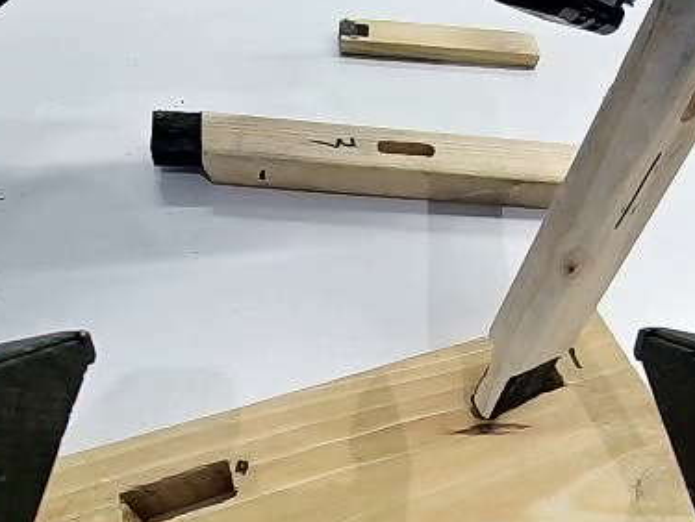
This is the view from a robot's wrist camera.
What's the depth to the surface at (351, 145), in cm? 31.1
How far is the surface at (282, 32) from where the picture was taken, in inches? 15.7
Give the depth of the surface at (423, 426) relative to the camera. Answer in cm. 21.1
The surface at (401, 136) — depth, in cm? 32.1
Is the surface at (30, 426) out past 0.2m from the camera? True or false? False
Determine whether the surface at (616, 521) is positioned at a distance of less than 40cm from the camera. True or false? True
